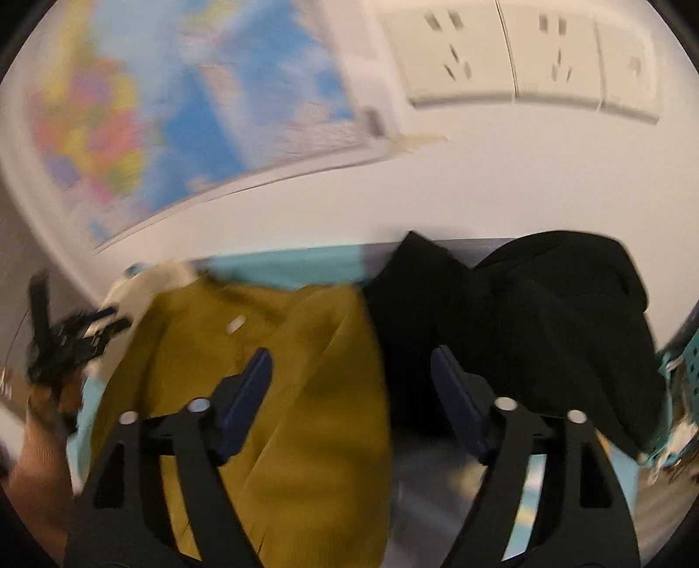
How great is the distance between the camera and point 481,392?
0.251 feet

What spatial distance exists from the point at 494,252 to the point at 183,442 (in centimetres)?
24.1

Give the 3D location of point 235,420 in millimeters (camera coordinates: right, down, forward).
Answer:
(-35, 41, 71)

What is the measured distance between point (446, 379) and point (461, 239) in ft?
0.550

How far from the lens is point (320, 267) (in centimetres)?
28.2

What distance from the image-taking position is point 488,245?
8.38 inches

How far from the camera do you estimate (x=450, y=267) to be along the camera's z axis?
0.203 m

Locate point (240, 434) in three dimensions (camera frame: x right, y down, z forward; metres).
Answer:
(-0.035, 0.047, 0.072)

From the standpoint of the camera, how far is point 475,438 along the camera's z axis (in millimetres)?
63

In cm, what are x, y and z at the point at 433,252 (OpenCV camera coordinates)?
(7.1, -3.0, 21.5)

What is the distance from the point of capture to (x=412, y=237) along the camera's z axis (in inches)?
9.09

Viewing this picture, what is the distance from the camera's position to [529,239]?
0.188 m

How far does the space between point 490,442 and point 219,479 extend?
70 millimetres

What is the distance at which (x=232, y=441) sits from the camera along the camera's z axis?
66 millimetres

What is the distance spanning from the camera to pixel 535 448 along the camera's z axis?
0.055m

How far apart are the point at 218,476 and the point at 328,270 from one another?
243mm
